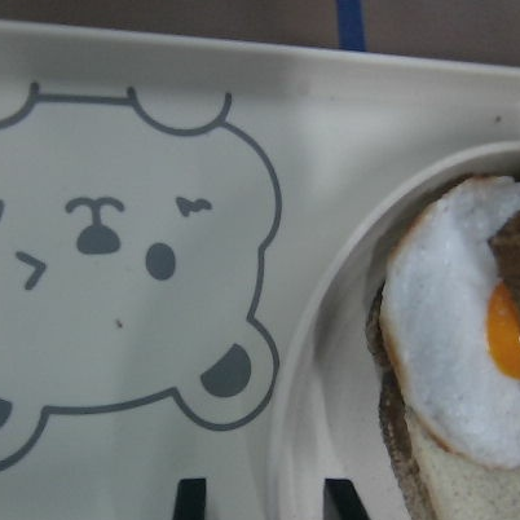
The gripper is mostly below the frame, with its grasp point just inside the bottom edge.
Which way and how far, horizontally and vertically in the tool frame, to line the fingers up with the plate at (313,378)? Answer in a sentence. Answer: Shift 1.7 cm right and 3.0 cm up.
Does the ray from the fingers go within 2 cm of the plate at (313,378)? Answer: Nope.
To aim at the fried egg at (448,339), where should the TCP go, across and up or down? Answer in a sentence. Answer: Translate 5.6 cm right and 4.4 cm up.
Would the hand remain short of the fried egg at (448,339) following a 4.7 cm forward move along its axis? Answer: Nope.
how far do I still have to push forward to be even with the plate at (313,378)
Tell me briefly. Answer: 3.1 cm along the approach axis.
